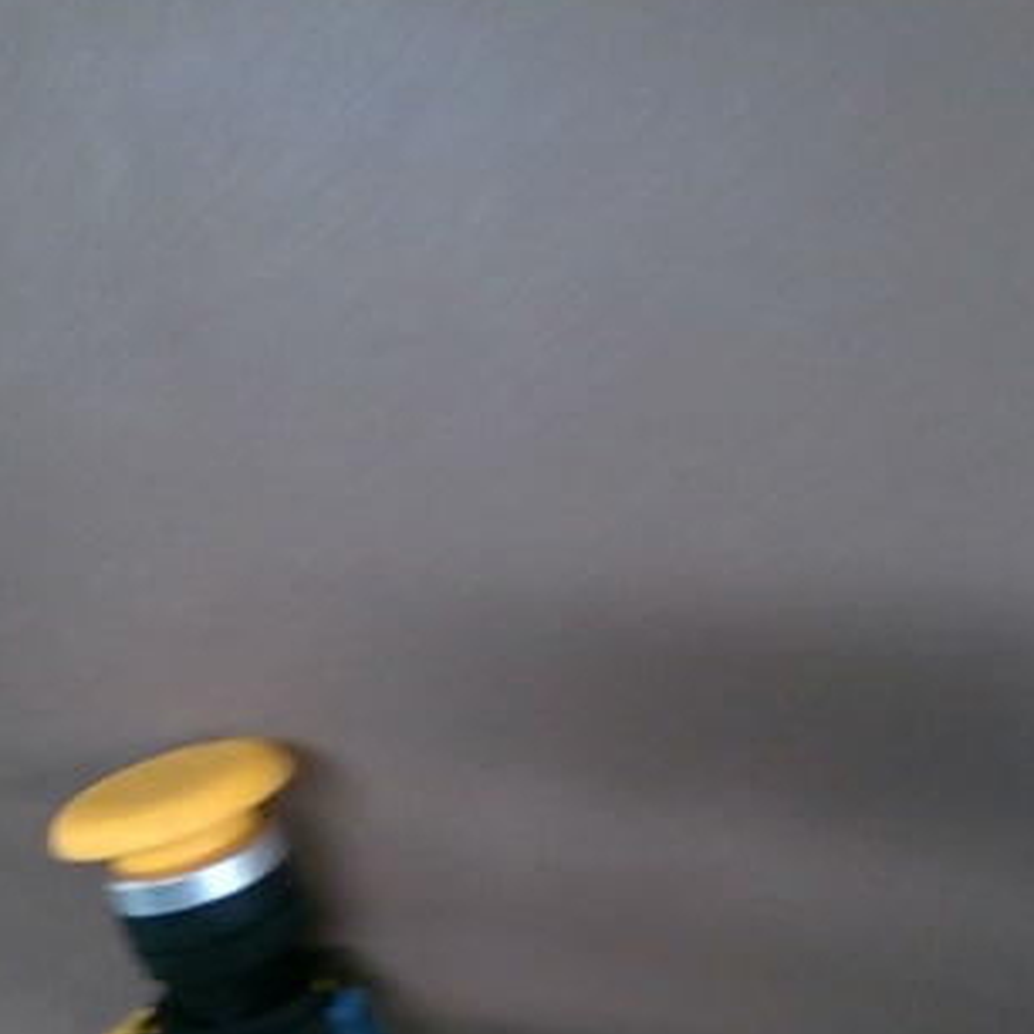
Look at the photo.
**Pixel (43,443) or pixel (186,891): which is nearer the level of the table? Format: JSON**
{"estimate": "pixel (43,443)"}

